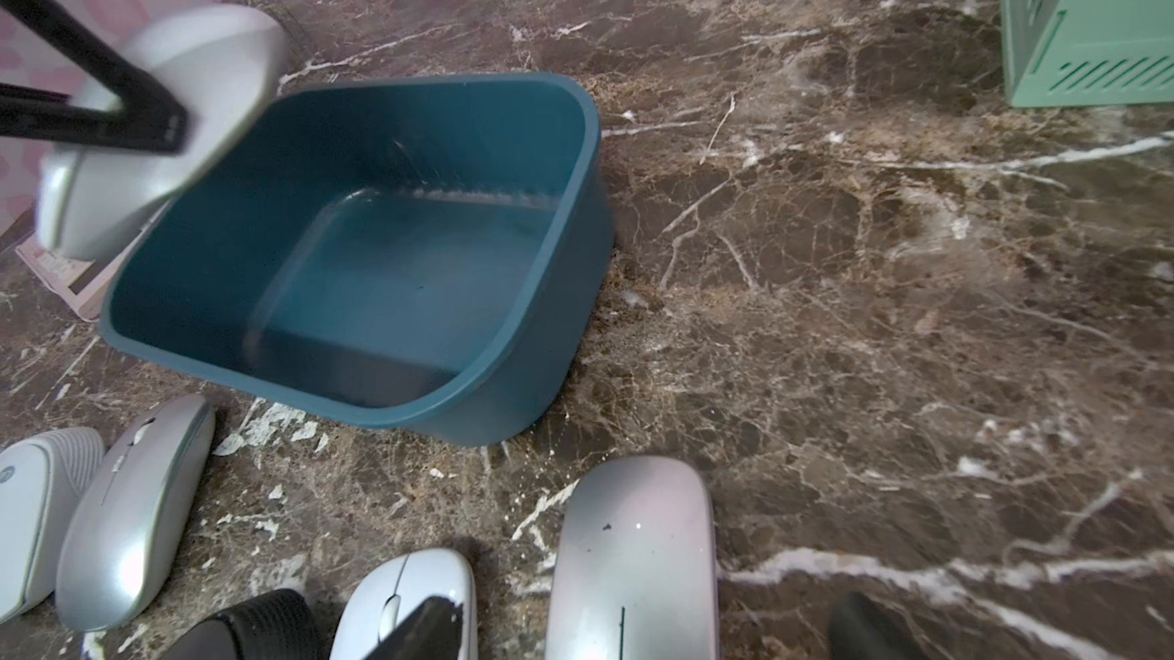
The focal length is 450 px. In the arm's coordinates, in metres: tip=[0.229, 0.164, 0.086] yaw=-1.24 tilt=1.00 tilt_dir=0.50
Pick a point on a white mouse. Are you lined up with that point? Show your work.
White mouse: at (435, 572)
Spot straight below the gripper: (683, 628)
Offset right in the picture ≈ -0.098 m
Offset up in the picture ≈ 0.018 m
Picture right, in the arm's axes = (cos(yaw), sin(yaw)) = (cos(-1.24), sin(-1.24)) = (0.325, -0.946)
Picture up, in the arm's axes = (-sin(yaw), cos(yaw)) = (0.946, 0.325)
Move = offset right × picture right + offset up × picture up = -0.098 × (0.325, -0.946) + 0.018 × (0.946, 0.325) = (-0.015, 0.099) m
New position = tip + move = (0.229, 0.164) + (-0.015, 0.099) = (0.214, 0.263) m
Distance to move = √((-0.015)² + 0.099²) = 0.100 m
Lined up (within 0.02 m)? 0.100 ≥ 0.02, so no
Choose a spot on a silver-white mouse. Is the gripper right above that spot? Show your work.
Silver-white mouse: at (631, 647)
Spot straight below the gripper: (683, 628)
Offset right in the picture ≈ -0.016 m
Offset up in the picture ≈ -0.005 m
Picture right, in the arm's axes = (cos(yaw), sin(yaw)) = (cos(-1.24), sin(-1.24)) = (0.325, -0.946)
Picture up, in the arm's axes = (-sin(yaw), cos(yaw)) = (0.946, 0.325)
Move = offset right × picture right + offset up × picture up = -0.016 × (0.325, -0.946) + (-0.005) × (0.946, 0.325) = (-0.010, 0.014) m
New position = tip + move = (0.229, 0.164) + (-0.010, 0.014) = (0.219, 0.178) m
Distance to move = √((-0.010)² + 0.014²) = 0.017 m
Lined up (within 0.02 m)? 0.017 < 0.02, so yes
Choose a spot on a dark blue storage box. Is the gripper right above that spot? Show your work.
Dark blue storage box: at (368, 277)
Spot straight below the gripper: (683, 628)
Offset right in the picture ≈ -0.190 m
Offset up in the picture ≈ 0.179 m
Picture right, in the arm's axes = (cos(yaw), sin(yaw)) = (cos(-1.24), sin(-1.24)) = (0.325, -0.946)
Picture up, in the arm's axes = (-sin(yaw), cos(yaw)) = (0.946, 0.325)
Move = offset right × picture right + offset up × picture up = -0.190 × (0.325, -0.946) + 0.179 × (0.946, 0.325) = (0.108, 0.238) m
New position = tip + move = (0.229, 0.164) + (0.108, 0.238) = (0.337, 0.402) m
Distance to move = √(0.108² + 0.238²) = 0.261 m
Lined up (within 0.02 m)? 0.261 ≥ 0.02, so no
